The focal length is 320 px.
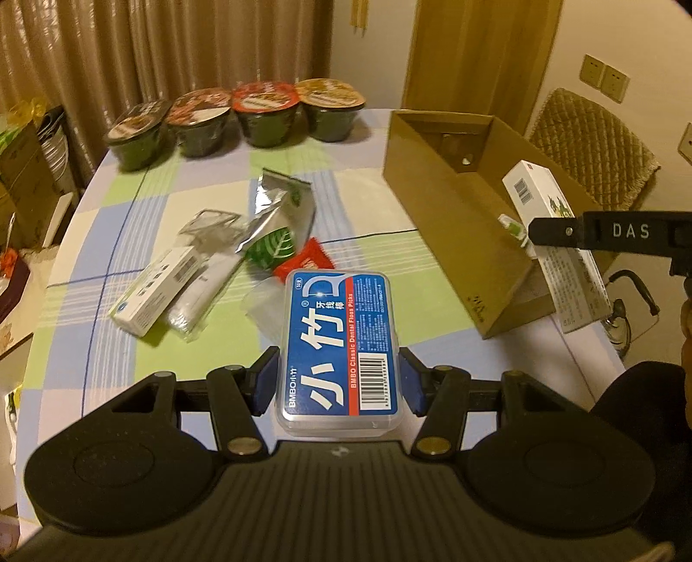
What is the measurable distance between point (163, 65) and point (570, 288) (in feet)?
5.373

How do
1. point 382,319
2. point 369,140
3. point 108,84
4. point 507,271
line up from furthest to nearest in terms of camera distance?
point 108,84 > point 369,140 > point 507,271 > point 382,319

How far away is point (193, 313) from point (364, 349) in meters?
0.261

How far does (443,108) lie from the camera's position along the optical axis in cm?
80.3

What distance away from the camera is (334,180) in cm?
53.4

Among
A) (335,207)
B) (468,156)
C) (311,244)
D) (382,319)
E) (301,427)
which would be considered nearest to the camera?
(301,427)

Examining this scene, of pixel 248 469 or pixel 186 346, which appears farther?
pixel 186 346

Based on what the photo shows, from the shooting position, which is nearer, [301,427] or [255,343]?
[301,427]

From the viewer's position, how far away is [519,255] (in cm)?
26.3

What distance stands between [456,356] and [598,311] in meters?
0.191

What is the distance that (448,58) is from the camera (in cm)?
67.8

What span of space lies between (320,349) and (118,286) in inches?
14.47

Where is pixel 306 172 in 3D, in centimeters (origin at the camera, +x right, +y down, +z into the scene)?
(-5.8, -18.2, 54.4)

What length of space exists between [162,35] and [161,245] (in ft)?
4.209

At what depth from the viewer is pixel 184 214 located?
1.509 feet

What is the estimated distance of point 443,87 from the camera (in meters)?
0.748

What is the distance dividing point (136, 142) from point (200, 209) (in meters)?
0.217

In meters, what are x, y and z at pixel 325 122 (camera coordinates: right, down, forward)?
(-0.027, -0.297, 0.572)

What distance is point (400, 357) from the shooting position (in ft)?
0.445

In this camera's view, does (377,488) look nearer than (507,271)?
Yes

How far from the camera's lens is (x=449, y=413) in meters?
0.073

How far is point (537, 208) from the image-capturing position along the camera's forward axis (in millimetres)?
190

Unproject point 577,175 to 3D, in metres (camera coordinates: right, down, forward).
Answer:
(0.676, -0.288, 0.703)
